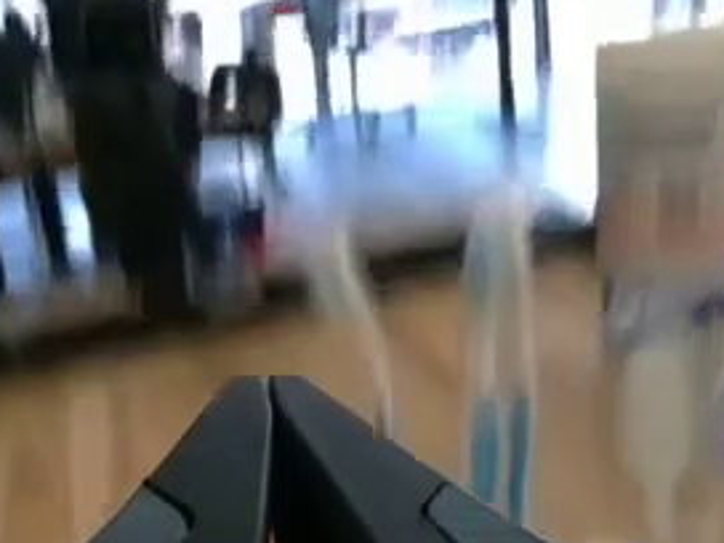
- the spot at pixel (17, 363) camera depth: 65.8 cm
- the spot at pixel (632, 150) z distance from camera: 49.9 cm
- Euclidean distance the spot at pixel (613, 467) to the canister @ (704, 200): 14.7 cm
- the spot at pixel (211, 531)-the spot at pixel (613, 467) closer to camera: The spot at pixel (211, 531)
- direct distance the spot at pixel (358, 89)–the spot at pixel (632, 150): 401.0 cm
